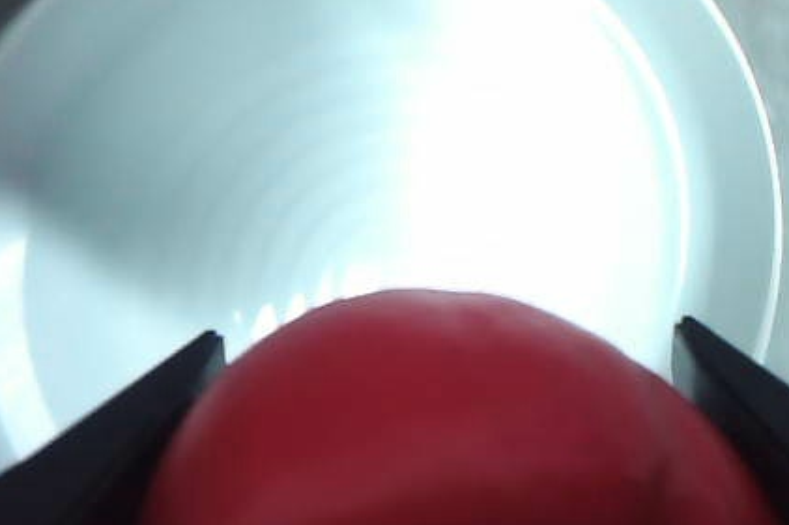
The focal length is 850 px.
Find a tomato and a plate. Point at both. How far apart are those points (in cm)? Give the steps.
Tomato: at (414, 441), depth ≈ 7.1 cm
Plate: at (363, 68), depth ≈ 18.5 cm
Gap across the image ≈ 4.5 cm
Depth gap = 18.5 − 7.1 = 11.4 cm
Straight-line distance = √(gap across the image² + depth gap²) = √(4.5² + 11.4²) = 12.3 cm
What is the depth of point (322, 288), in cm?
19.2
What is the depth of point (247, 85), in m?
0.18
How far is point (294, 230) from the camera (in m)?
0.19
